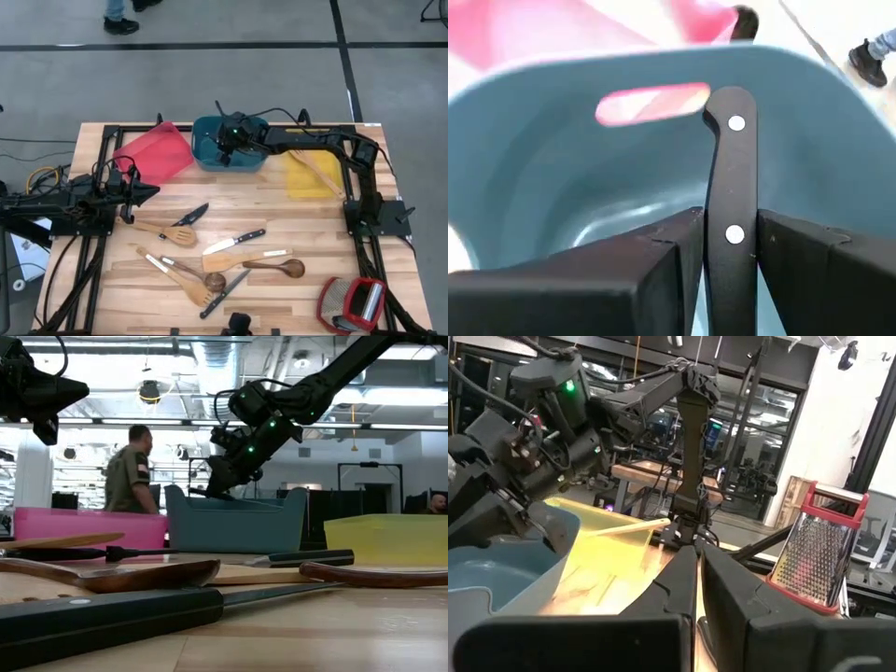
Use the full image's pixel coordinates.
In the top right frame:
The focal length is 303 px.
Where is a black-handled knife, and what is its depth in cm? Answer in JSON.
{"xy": [731, 177], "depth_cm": 10.4}
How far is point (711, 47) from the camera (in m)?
0.142
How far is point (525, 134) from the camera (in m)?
0.128
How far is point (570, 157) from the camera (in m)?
0.154
